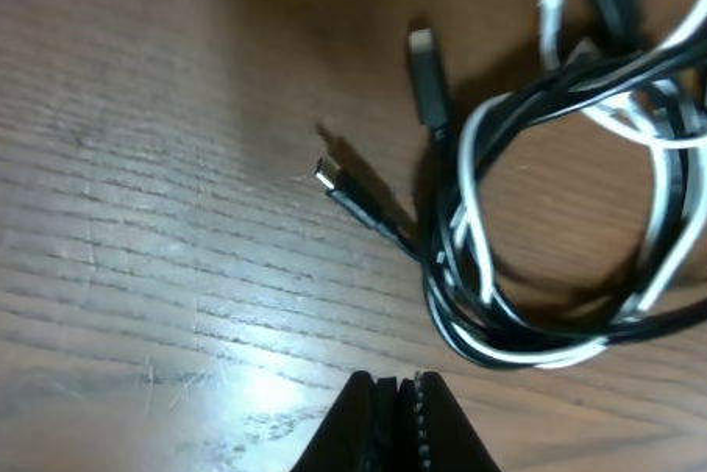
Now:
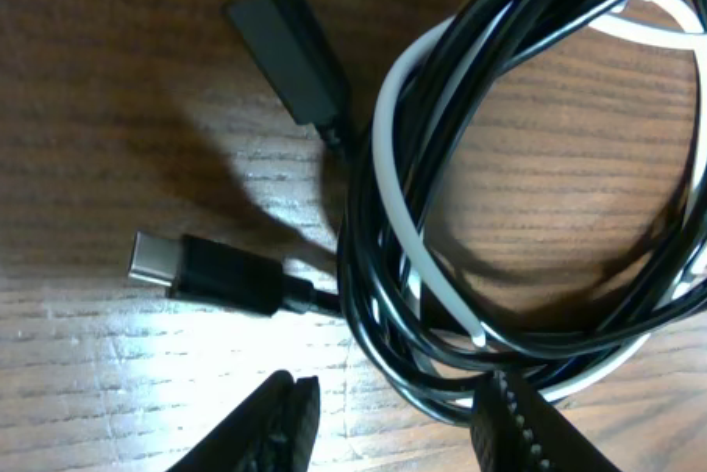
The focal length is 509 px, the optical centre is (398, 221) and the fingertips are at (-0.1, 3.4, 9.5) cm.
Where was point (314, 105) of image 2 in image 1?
[436, 114]
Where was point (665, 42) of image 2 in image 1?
[632, 137]
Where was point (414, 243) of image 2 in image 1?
[472, 213]
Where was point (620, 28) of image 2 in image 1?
[603, 121]
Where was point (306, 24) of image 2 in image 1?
[440, 75]
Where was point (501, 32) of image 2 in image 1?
[537, 105]
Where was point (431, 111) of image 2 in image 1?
[491, 136]
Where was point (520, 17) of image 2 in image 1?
[547, 99]
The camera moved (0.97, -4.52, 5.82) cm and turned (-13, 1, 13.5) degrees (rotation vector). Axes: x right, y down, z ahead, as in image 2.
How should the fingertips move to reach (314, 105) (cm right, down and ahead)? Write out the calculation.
In image 1: (436, 114)
Lens distortion: small
With the camera's turn undone = (436, 114) rotated by (13, -1, -13.5) degrees = (387, -19)
Parallax in y = -19 - 105 = -124 px
Pixels from centre = -19 - 221 = -240 px
Depth = (focal length * move down - pixels from centre * move ahead) / parallax = (509 * (-4.52) - (-240) * 5.82) / (-124) = (-2300.68 - (-1396.8)) / (-124) = -903.88 / (-124) = 7.3 cm
Right of the camera = (x - centre x) * depth / focal length = (314 - 398) * 7.3 / 509 = -1.2 cm
Down from the camera = (y - centre y) * depth / focal length = (105 - 221) * 7.3 / 509 = -1.7 cm
Offset = (right, down, depth) - fingertips = (-1.2, -1.7, 7.3) - (-0.1, 3.4, 9.5) = (-1.1, -5.1, -2.2) cm
Would the fingertips close on that exact spot? no
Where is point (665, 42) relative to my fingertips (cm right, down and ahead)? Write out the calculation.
In image 1: (632, 137)
Lens distortion: small
With the camera's turn undone = (632, 137) rotated by (13, -1, -13.5) degrees = (597, -43)
Parallax in y = -43 - 42 = -85 px
Pixels from centre = -43 - 221 = -264 px
Depth = (focal length * move down - pixels from centre * move ahead) / parallax = (509 * (-4.52) - (-264) * 5.82) / (-85) = (-2300.68 - (-1536.48)) / (-85) = -764.2 / (-85) = 9.0 cm
Right of the camera = (x - centre x) * depth / focal length = (665 - 398) * 9.0 / 509 = 4.7 cm
Down from the camera = (y - centre y) * depth / focal length = (42 - 221) * 9.0 / 509 = -3.2 cm
Offset = (right, down, depth) - fingertips = (4.7, -3.2, 9.0) - (-0.1, 3.4, 9.5) = (4.8, -6.6, -0.5) cm
Would the fingertips close on that exact spot? no
